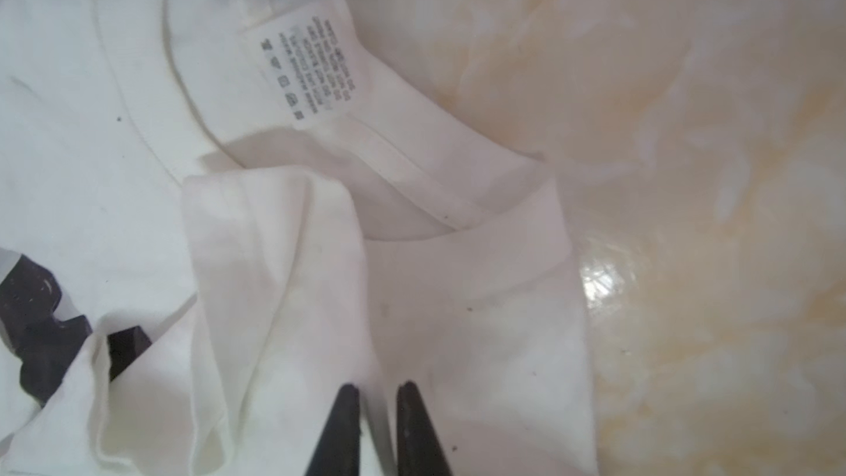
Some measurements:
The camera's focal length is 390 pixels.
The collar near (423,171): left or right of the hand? right
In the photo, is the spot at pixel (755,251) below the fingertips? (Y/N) N.
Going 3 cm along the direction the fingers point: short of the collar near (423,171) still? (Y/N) Y.
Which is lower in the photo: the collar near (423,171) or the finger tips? The finger tips.
